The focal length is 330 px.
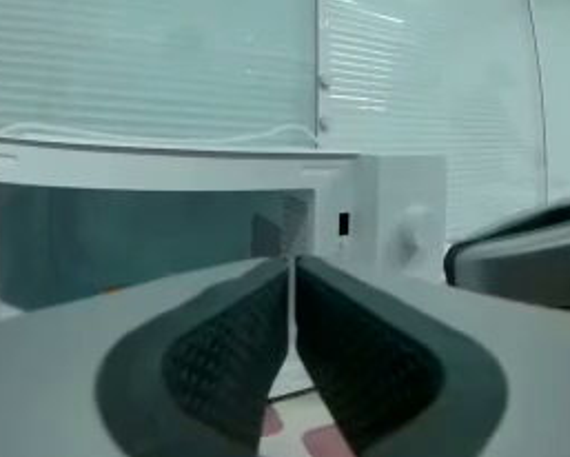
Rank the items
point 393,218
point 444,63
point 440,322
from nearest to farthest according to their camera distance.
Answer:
1. point 440,322
2. point 393,218
3. point 444,63

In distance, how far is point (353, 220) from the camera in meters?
0.333

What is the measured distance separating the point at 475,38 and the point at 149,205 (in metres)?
1.145

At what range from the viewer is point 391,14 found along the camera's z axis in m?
0.764

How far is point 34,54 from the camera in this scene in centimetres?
47.3

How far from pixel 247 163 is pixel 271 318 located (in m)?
0.189

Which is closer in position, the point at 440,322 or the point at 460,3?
the point at 440,322

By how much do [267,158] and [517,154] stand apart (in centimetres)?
124.6

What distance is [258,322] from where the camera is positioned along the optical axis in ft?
0.346

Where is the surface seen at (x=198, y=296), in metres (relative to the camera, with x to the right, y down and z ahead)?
(-0.023, 0.019, 0.093)

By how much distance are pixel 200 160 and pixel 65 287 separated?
36.7cm

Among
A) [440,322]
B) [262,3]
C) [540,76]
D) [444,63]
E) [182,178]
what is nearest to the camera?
[440,322]

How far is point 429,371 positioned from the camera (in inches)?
2.72

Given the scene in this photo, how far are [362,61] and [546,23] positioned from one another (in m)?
1.271

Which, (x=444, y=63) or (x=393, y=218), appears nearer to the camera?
(x=393, y=218)

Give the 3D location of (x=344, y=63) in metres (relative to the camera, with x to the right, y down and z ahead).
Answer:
(0.150, -0.392, 0.732)

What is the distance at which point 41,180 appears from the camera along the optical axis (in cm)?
22.1

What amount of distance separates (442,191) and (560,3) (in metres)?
1.961

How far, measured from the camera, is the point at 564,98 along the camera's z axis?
1.283 meters

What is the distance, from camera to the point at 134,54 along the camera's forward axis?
1.779 feet

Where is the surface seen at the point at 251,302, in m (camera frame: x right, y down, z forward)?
(-0.009, 0.021, 0.100)

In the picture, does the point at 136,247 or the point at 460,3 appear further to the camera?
the point at 460,3

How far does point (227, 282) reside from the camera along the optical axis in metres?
0.103
